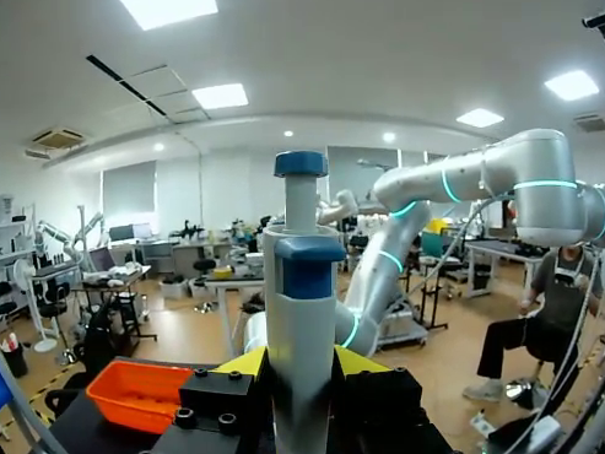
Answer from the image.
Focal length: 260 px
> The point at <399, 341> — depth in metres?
1.93
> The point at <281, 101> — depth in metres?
3.15
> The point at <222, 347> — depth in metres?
2.07
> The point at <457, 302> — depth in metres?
2.88
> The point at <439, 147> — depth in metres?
4.86
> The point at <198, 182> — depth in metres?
4.70
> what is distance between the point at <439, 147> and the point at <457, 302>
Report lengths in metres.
3.47
